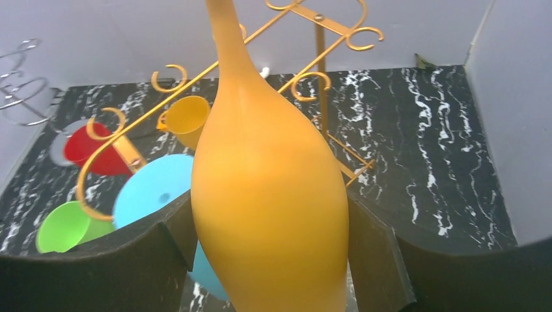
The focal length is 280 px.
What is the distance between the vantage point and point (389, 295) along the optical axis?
0.080 meters

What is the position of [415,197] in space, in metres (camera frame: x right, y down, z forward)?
(0.254, 0.070, 0.513)

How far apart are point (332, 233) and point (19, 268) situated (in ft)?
0.291

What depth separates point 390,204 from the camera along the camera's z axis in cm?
51.4

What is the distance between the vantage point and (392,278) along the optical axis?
0.255ft

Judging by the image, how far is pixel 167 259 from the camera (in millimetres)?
94

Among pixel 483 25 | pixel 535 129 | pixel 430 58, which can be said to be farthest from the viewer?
pixel 430 58

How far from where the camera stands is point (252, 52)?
69.4 centimetres

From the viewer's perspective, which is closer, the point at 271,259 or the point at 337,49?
the point at 271,259

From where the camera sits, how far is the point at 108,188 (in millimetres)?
647

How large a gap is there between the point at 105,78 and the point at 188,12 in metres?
0.391

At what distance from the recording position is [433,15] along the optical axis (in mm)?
565

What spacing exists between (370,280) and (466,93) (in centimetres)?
66.1

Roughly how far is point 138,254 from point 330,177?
2.66 inches

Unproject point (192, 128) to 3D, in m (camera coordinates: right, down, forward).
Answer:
(-0.157, -0.057, 0.526)

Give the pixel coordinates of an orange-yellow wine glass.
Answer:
(267, 195)

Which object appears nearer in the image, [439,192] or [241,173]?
[241,173]

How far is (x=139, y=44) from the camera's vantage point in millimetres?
707
